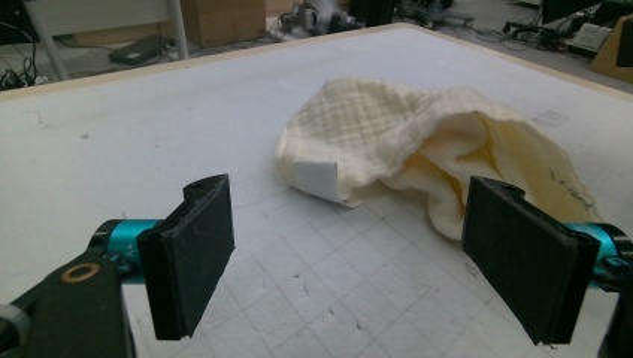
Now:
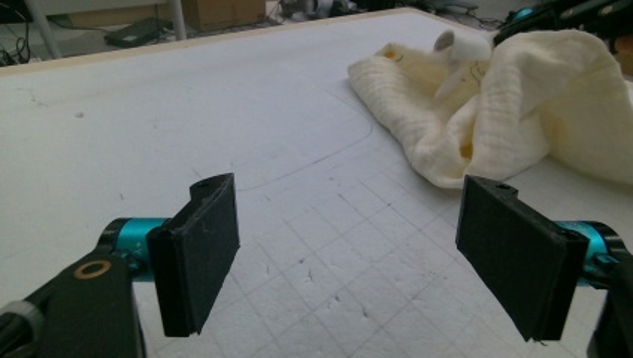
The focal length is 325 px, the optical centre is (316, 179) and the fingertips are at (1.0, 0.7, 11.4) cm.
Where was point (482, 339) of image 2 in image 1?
[473, 350]
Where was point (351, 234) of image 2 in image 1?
[346, 249]
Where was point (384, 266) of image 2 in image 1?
[377, 279]
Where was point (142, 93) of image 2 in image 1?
[144, 113]
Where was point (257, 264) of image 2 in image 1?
[254, 279]
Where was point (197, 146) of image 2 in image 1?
[197, 165]
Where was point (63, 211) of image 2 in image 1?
[68, 230]
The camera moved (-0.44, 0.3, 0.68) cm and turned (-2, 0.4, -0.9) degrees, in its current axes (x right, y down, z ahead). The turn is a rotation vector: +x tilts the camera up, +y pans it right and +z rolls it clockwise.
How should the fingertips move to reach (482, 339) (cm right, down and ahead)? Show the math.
Same point in image 1: (473, 350)
Lens distortion: small
Without the rotation = (473, 350) rotated by (2, -0.4, 0.9) degrees = (465, 338)
Disparity in x = 465 - 482 = -17 px
Pixels from centre = 465 - 316 = 149 px
Depth = (focal length × move right - pixels from centre × move ahead) / disparity = (325 × (-0.44) - 149 × 0.68) / (-17) = (-143 - 101.32) / (-17) = -244.32 / (-17) = 14.4 cm
Right of the camera = (x - centre x) × depth / focal length = (482 - 316) × 14.4 / 325 = 7.4 cm
Down from the camera = (y - centre y) × depth / focal length = (339 - 179) × 14.4 / 325 = 7.1 cm
From the fingertips = (right, down, depth) - fingertips = (7.4, 7.1, 14.4) - (1.0, 0.7, 11.4) = (6.4, 6.4, 3.0) cm
Would the fingertips close on that exact spot? no
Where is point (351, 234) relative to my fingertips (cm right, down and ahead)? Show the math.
Same point in image 1: (346, 249)
Lens distortion: small
Without the rotation = (346, 249) rotated by (2, -0.4, 0.9) degrees = (343, 238)
Disparity in x = 343 - 351 = -8 px, too small to triangulate
Estimated depth ≈ 17.8 cm
Right of the camera = (x - centre x) × depth / focal length = (351 - 316) × 17.8 / 325 = 1.9 cm
Down from the camera = (y - centre y) × depth / focal length = (234 - 179) × 17.8 / 325 = 3.0 cm
From the fingertips = (right, down, depth) - fingertips = (1.9, 3.0, 17.8) - (1.0, 0.7, 11.4) = (0.9, 2.3, 6.4) cm
Would the fingertips close on that exact spot? no
